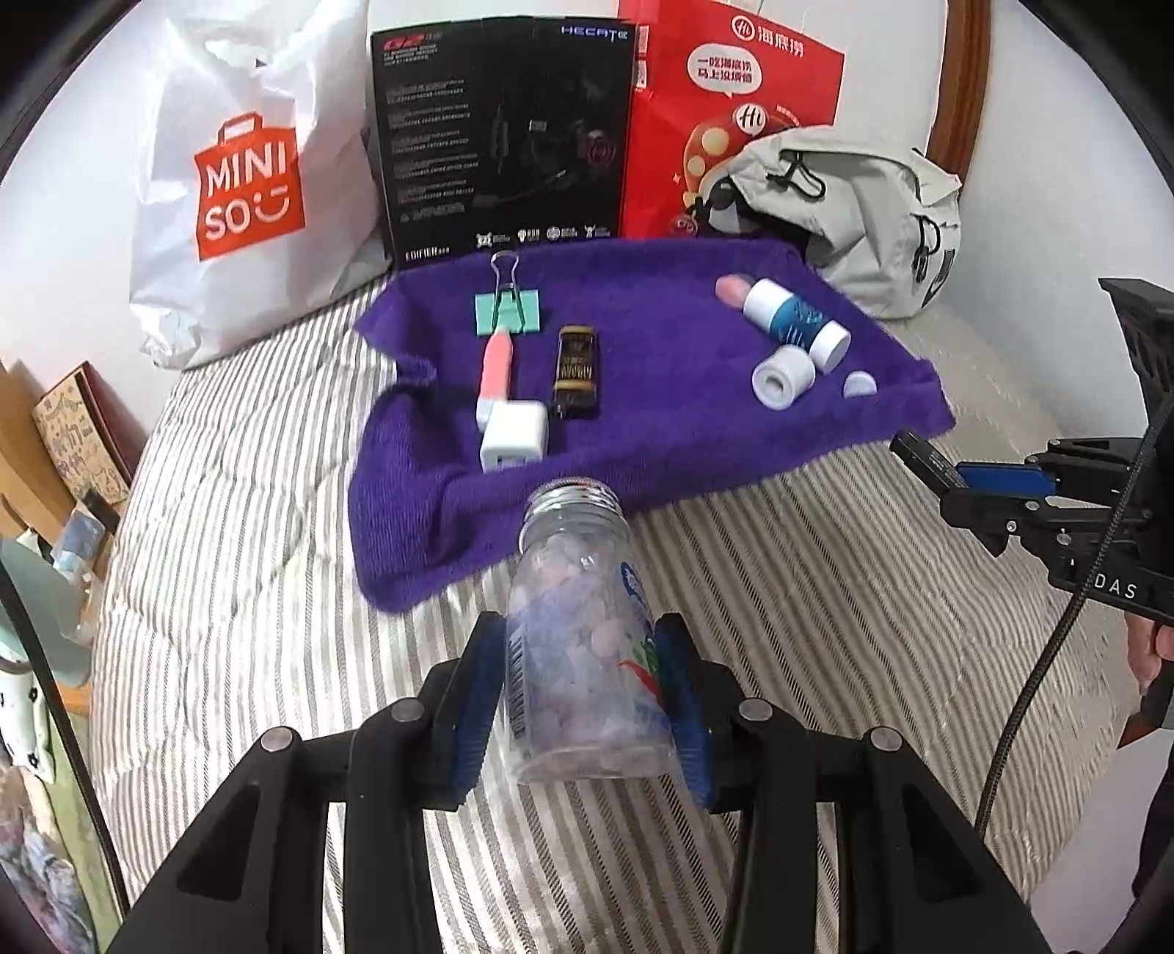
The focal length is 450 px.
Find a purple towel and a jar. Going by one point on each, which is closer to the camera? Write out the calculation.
Purple towel: at (450, 528), depth ≈ 16.4 cm
Jar: at (585, 713), depth ≈ 8.7 cm
Compare the depths: 8.7 < 16.4
Closer to the camera: jar
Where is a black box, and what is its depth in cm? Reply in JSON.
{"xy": [536, 137], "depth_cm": 27.6}
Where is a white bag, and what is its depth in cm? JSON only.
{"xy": [258, 200], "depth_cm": 19.0}
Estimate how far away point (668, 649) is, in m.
0.098
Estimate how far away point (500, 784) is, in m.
0.135
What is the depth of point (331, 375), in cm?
26.2
